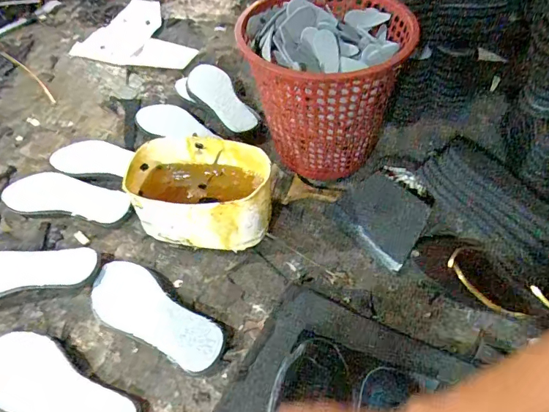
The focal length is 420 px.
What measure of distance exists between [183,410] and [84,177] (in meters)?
0.44

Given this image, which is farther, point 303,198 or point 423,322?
point 303,198

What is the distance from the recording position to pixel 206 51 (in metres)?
1.01

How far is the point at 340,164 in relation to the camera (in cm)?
70.0

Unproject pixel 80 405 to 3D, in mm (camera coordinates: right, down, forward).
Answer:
(-232, 239, 522)

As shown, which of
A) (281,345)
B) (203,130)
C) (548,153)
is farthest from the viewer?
(203,130)

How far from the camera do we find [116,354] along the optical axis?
0.58 metres

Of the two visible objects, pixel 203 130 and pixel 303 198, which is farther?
pixel 203 130

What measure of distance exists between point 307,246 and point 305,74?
0.27m

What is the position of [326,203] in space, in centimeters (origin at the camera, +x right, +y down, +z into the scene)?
(8.6, -0.4, 69.4)

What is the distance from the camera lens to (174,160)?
66.3cm

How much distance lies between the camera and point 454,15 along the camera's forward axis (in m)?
0.66

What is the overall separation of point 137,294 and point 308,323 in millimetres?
243

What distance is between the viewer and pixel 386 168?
70.6 centimetres

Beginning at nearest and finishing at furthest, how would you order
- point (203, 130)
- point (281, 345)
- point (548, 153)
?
1. point (281, 345)
2. point (548, 153)
3. point (203, 130)

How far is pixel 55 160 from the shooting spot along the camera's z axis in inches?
31.42

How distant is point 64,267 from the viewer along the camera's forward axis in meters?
0.63

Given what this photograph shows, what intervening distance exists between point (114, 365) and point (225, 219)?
0.790 ft

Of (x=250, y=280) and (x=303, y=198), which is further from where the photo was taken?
(x=303, y=198)

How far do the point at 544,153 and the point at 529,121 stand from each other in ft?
0.18

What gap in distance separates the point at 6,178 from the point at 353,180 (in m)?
0.62

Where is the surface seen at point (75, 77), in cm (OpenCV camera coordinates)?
(-44.5, -28.8, 96.3)

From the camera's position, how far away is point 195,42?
3.334 ft
